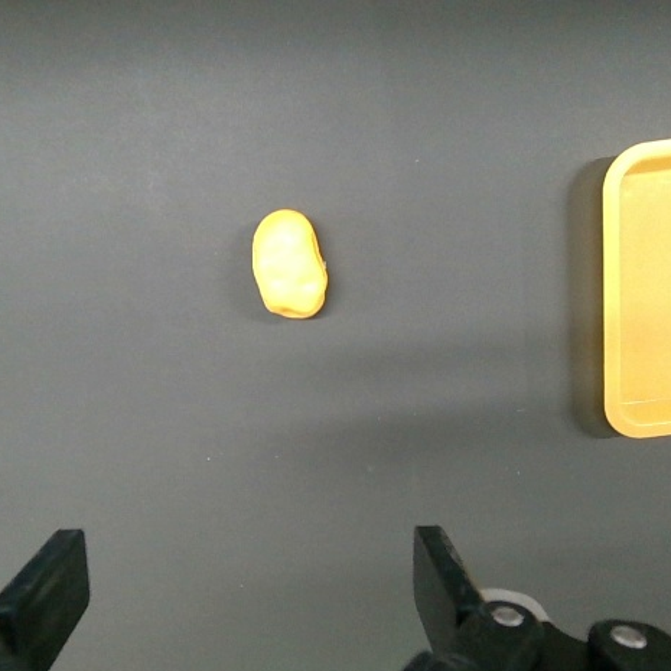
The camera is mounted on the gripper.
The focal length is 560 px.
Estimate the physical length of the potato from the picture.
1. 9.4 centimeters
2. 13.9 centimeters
1
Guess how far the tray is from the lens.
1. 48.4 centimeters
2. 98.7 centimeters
1
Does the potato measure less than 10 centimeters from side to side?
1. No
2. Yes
2
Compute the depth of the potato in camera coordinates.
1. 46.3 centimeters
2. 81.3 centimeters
1
